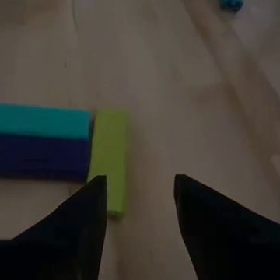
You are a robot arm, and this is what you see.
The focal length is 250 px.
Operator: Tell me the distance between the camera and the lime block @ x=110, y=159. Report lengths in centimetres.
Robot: Approximately 16.3 cm.
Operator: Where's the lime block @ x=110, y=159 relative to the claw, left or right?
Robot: Left.
